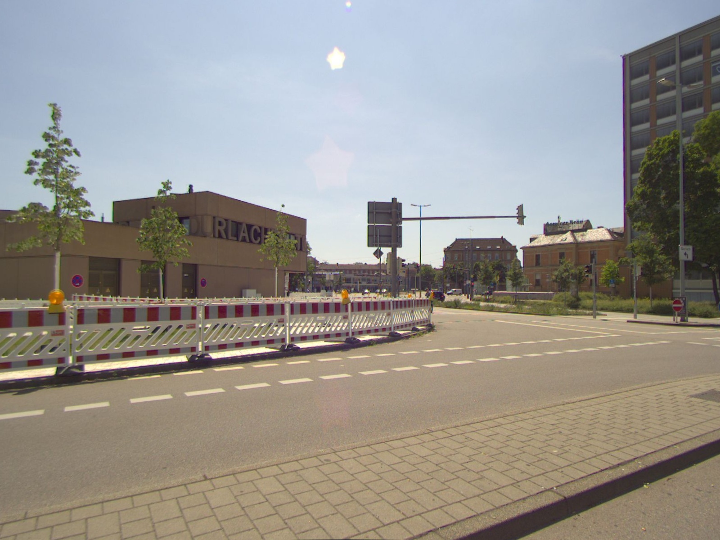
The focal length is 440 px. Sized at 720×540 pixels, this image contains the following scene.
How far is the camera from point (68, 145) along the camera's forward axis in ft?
36.5

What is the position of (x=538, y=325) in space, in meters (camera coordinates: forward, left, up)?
(16.57, -6.61, -1.98)

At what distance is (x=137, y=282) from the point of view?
23981 mm

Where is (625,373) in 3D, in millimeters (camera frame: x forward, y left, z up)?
(7092, -4193, -1572)

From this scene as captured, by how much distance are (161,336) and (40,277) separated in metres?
12.0

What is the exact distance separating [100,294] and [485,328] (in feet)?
55.2

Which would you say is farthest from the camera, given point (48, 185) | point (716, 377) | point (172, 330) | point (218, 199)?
point (218, 199)

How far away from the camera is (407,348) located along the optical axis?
1034 cm

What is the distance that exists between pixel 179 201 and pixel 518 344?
25256 millimetres

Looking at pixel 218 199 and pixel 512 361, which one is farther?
pixel 218 199

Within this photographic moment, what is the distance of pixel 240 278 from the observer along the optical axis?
3208 centimetres

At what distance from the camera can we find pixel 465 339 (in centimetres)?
1227

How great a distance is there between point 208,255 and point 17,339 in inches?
615

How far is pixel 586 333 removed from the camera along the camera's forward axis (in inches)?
545

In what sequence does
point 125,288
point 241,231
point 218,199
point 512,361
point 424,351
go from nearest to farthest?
point 512,361, point 424,351, point 125,288, point 218,199, point 241,231

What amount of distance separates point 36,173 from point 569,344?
1385 cm

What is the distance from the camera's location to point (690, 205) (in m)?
39.2

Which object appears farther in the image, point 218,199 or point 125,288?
point 218,199

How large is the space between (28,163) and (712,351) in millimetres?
16502

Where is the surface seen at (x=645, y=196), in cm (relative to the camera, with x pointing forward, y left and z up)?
(4296, -2714, 670)

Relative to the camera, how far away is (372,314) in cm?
1809

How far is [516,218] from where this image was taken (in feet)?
86.4

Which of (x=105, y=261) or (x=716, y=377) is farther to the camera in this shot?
(x=105, y=261)
